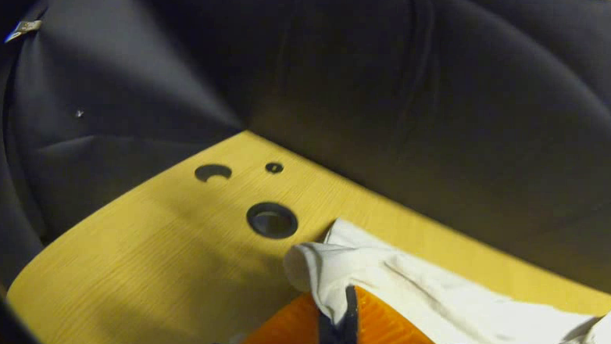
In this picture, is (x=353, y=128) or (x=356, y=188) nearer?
(x=353, y=128)

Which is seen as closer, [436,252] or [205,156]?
[436,252]

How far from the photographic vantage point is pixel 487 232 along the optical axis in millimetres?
254

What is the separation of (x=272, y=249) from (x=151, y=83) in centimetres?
30.4

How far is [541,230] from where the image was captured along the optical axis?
20.2cm

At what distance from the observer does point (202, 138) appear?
14.03 inches

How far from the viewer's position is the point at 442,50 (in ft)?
0.484

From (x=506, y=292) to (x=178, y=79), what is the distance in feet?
1.789

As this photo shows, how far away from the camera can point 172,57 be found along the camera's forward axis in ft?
0.873

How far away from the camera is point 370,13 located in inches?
6.00

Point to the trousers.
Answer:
(341, 270)

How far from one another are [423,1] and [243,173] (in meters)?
0.281

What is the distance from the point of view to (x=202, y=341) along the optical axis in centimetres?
13.9

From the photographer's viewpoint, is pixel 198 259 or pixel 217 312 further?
pixel 198 259

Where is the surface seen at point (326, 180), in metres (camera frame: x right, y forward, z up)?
(0.027, 0.324, -0.012)

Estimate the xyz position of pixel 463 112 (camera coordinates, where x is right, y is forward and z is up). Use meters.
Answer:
(0.131, 0.174, 0.058)

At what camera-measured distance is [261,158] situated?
33.5 centimetres

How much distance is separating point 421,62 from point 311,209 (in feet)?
0.675
